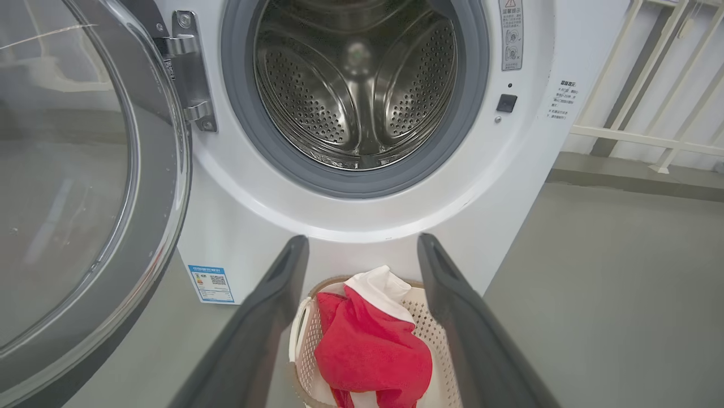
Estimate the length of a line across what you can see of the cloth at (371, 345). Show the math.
True size ≈ 16.5 cm
Edges: (317, 361), (412, 333)
Apparent size = √((412 − 317)² + (361 − 333)²) = 99 px
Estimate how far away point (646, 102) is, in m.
1.314
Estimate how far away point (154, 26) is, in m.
0.279
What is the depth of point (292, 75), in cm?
63.5
